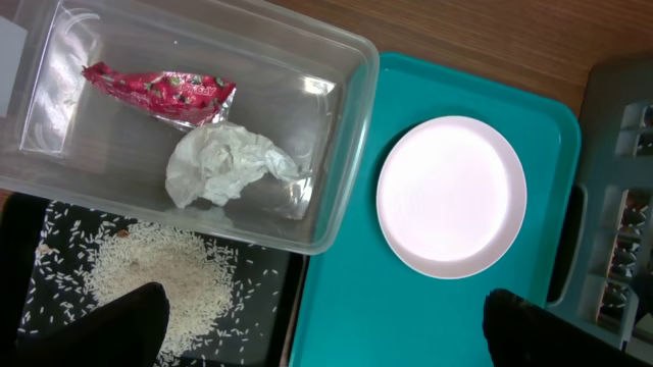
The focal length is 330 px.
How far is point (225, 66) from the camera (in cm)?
35.2
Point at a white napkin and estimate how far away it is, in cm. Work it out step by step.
Location: (225, 156)
Opposite edges: (166, 181), (272, 144)
Size in the image = √((272 − 166)² + (181 − 144)²) = 112 px
Physical size ≈ 10.5 cm
Distance from the camera = focal length × physical size ÷ size in the image = 330 × 10.5 ÷ 112 = 30.9 cm
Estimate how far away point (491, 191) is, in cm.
40.4
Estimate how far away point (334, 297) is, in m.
0.38
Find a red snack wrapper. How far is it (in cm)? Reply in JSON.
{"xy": [187, 98], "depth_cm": 32.6}
